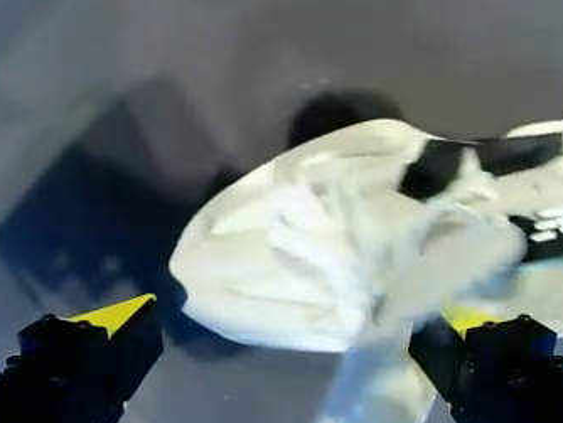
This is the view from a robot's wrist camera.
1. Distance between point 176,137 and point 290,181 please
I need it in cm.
Around 10.3 centimetres.
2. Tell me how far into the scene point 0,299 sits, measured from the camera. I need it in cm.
Around 24.6 centimetres.
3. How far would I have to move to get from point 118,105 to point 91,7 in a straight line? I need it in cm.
Around 8.0 centimetres.
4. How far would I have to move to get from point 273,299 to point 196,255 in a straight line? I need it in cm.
Around 4.1 centimetres.
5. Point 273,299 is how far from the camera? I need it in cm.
Around 15.0 centimetres.
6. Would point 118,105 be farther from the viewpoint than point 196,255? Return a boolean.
True
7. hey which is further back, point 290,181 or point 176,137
Point 176,137.
